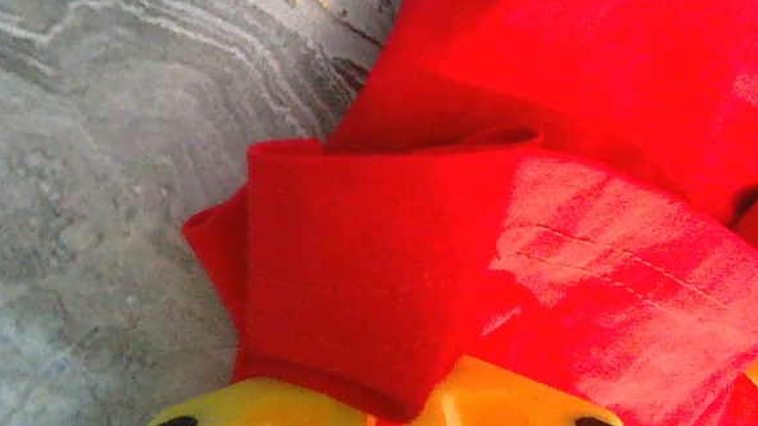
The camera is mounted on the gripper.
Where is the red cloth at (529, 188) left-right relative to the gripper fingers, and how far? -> It comes to 2.6 cm right.
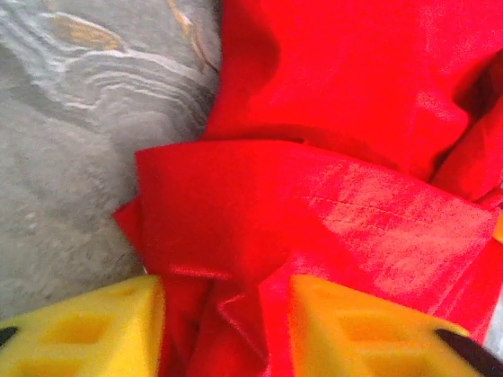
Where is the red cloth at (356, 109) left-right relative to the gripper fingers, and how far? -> It comes to 3.8 cm right.
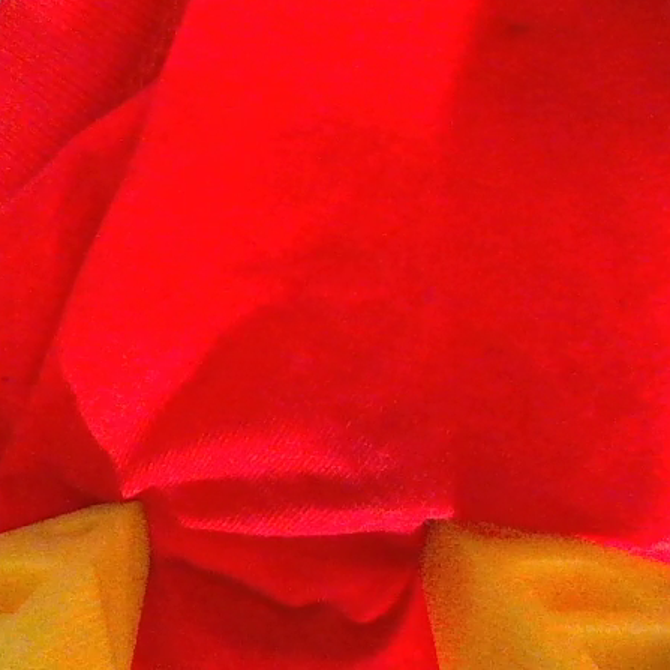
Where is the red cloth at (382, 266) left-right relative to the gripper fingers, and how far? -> It comes to 1.2 cm right.
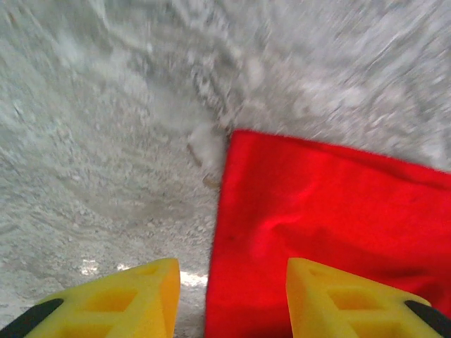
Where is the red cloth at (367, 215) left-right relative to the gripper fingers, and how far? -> It comes to 6.1 cm right.
